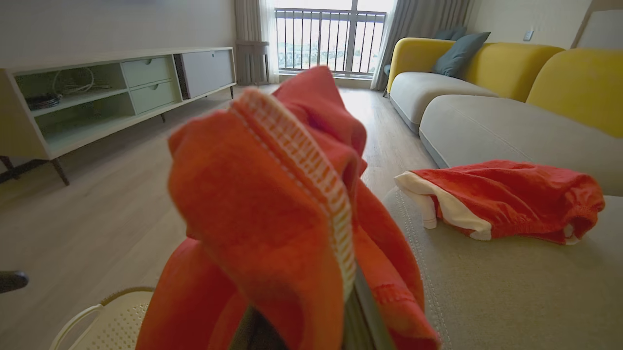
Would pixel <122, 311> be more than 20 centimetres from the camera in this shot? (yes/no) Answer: Yes
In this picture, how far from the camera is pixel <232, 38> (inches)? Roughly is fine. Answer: 123 inches
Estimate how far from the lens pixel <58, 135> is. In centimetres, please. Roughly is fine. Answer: 115 centimetres
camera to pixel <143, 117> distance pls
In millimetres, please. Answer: 1454 millimetres
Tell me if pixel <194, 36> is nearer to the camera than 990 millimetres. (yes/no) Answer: No
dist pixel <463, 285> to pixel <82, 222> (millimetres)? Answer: 1207 millimetres
